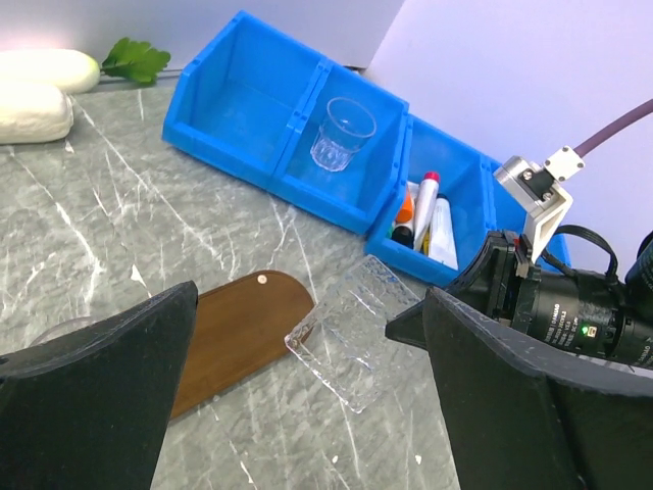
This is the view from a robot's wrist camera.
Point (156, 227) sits 19.1 in from the camera.
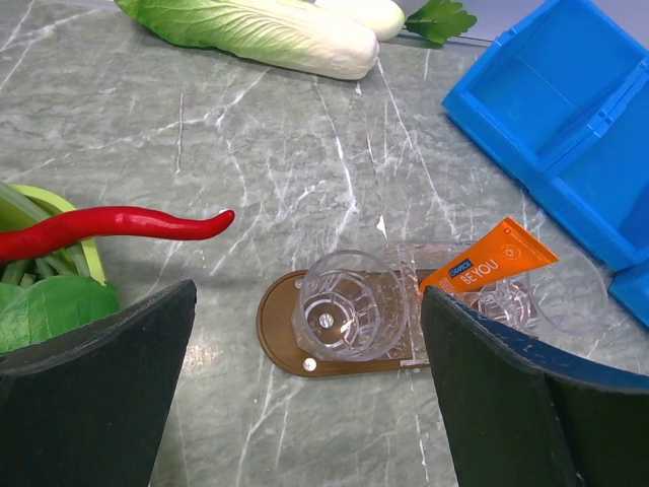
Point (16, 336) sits 8.4 in from the camera.
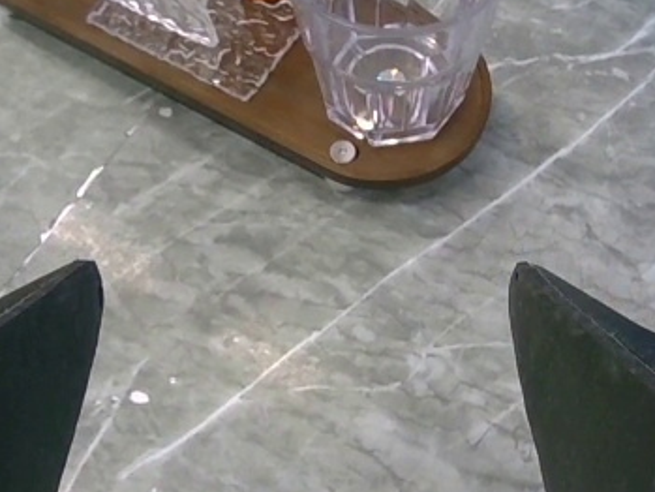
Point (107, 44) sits 14.1 in from the camera.
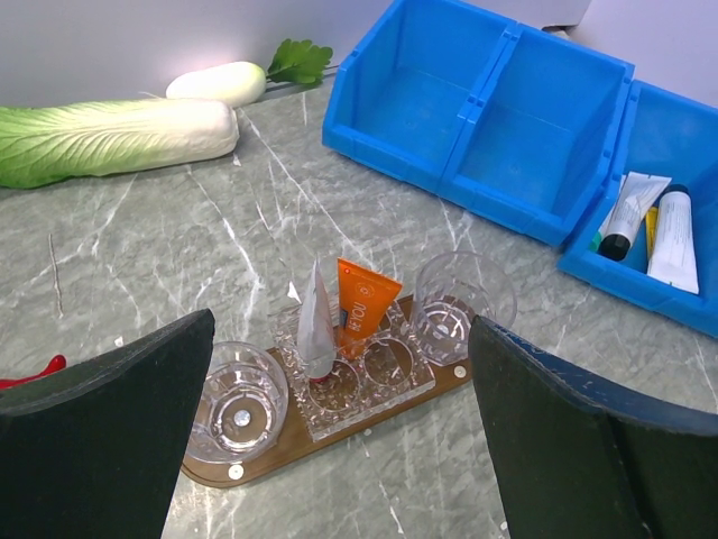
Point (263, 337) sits 17.5 in from the camera.
